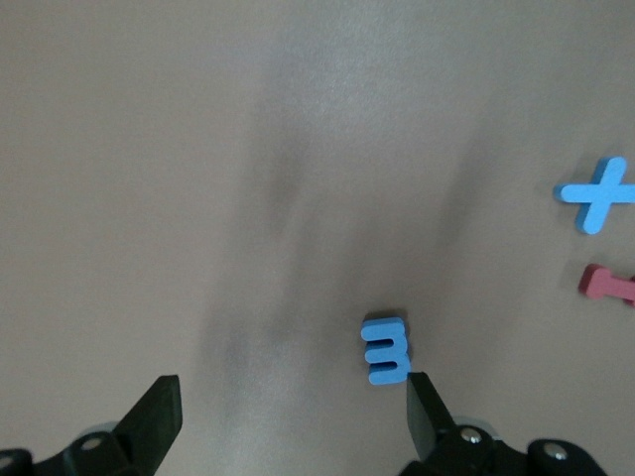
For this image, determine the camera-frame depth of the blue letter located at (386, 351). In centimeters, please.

21.2

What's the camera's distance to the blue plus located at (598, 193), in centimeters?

18.4

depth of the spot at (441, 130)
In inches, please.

7.6

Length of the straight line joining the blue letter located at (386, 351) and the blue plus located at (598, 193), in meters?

0.132

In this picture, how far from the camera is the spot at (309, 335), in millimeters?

223

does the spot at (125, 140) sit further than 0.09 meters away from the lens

yes

